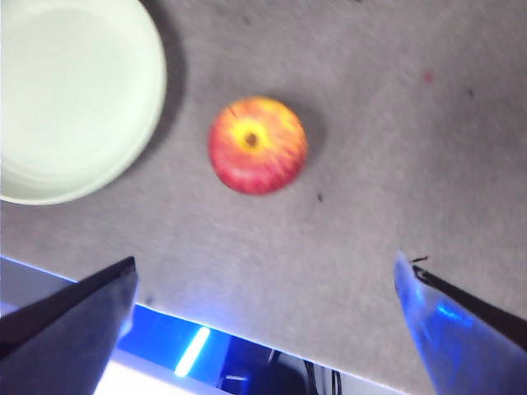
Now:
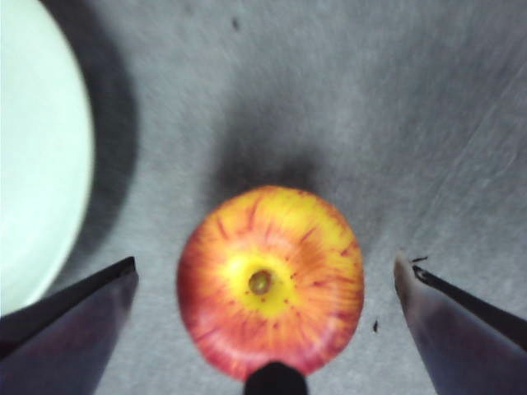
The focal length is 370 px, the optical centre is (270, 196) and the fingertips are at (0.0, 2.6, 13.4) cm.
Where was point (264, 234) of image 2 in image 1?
[253, 114]
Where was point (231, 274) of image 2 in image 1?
[236, 133]
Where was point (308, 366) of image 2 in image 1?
[274, 179]
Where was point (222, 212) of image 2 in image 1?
[232, 104]
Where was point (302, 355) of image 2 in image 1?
[270, 171]
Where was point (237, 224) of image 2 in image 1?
[240, 110]
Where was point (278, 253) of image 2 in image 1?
[260, 123]
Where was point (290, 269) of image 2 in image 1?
[265, 131]
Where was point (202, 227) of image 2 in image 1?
[222, 111]
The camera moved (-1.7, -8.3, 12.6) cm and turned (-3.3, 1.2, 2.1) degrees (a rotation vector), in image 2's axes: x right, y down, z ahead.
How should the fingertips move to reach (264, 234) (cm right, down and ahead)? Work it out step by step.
Same point in image 1: (253, 114)
Lens distortion: small
Without the rotation = (253, 114) rotated by (3.3, -1.2, -2.1) degrees = (241, 92)
Disparity in y = 92 - 234 = -142 px
Pixels from centre = 92 - 196 = -104 px
Depth = (focal length · move down - pixels from centre · move ahead) / disparity = (370 · (-8.3) - (-104) · 12.6) / (-142) = (-3071 - (-1310.4)) / (-142) = -1760.6 / (-142) = 12.4 cm
Right of the camera = (x - centre x) · depth / focal length = (264 - 270) · 12.4 / 370 = -0.2 cm
Down from the camera = (y - centre y) · depth / focal length = (234 - 196) · 12.4 / 370 = 1.3 cm
Offset = (right, down, depth) - fingertips = (-0.2, 1.3, 12.4) - (0.0, 2.6, 13.4) = (-0.2, -1.3, -1.0) cm
Is that point where the fingertips would close? maybe
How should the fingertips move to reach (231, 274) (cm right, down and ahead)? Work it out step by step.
Same point in image 1: (236, 133)
Lens distortion: small
Without the rotation = (236, 133) rotated by (3.3, -1.2, -2.1) degrees = (225, 112)
Disparity in y = 112 - 274 = -162 px
Pixels from centre = 112 - 196 = -84 px
Depth = (focal length · move down - pixels from centre · move ahead) / disparity = (370 · (-8.3) - (-84) · 12.6) / (-162) = (-3071 - (-1058.4)) / (-162) = -2012.6 / (-162) = 12.4 cm
Right of the camera = (x - centre x) · depth / focal length = (231 - 270) · 12.4 / 370 = -1.3 cm
Down from the camera = (y - centre y) · depth / focal length = (274 - 196) · 12.4 / 370 = 2.6 cm
Offset = (right, down, depth) - fingertips = (-1.3, 2.6, 12.4) - (0.0, 2.6, 13.4) = (-1.3, 0.0, -1.0) cm
Is that point where the fingertips would close? yes
